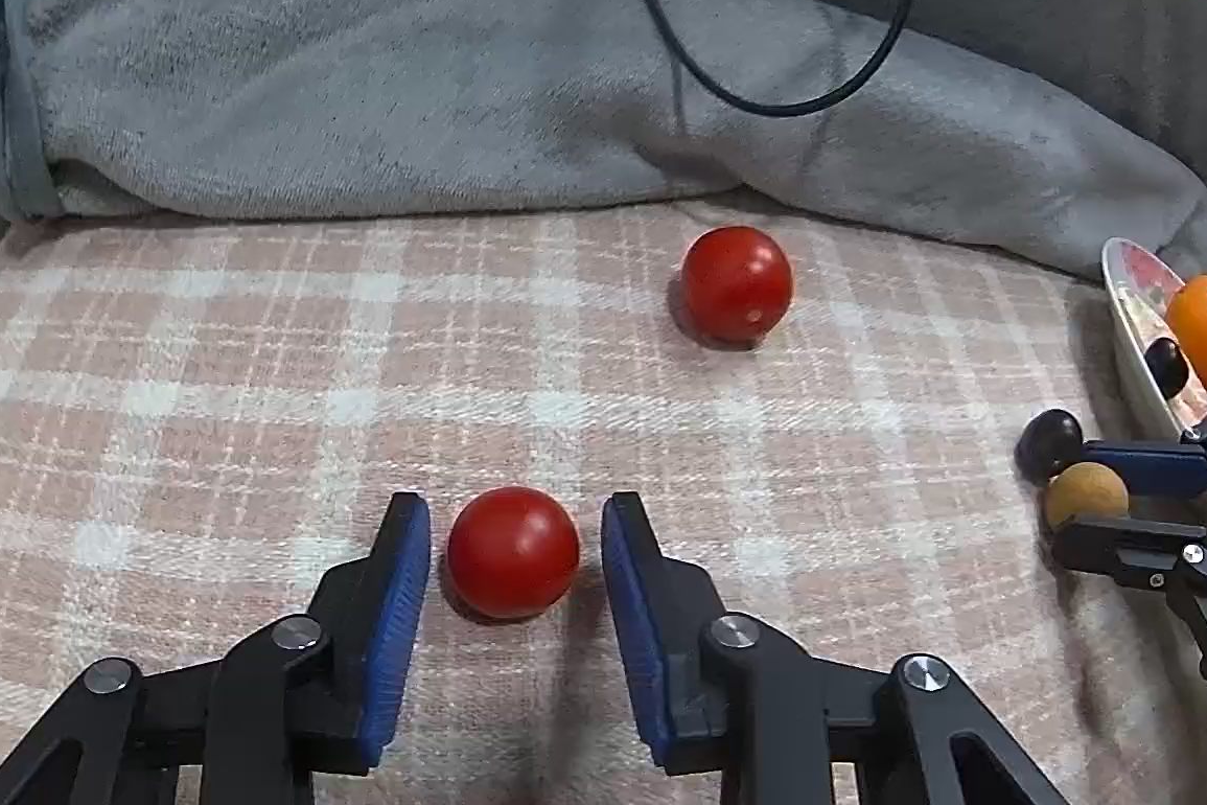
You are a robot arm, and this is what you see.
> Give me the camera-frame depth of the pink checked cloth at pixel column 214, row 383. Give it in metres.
About 0.143 m.
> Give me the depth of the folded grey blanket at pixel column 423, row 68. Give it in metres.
About 0.174 m.
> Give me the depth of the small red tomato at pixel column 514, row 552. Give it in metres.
About 0.111 m.
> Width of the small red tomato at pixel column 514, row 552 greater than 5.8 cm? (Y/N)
N
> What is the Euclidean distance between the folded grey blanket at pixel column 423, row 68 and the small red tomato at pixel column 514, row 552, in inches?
I'd say 5.4 in.
